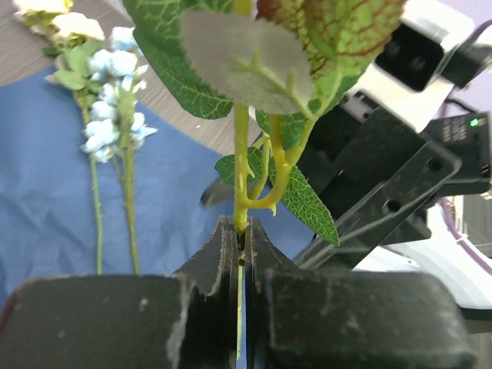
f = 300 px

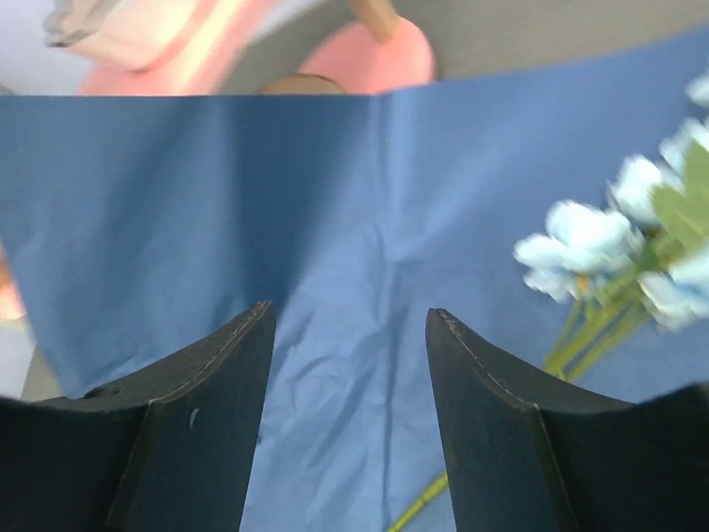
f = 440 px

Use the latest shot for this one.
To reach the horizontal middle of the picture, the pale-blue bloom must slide left.
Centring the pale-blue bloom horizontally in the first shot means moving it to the right.
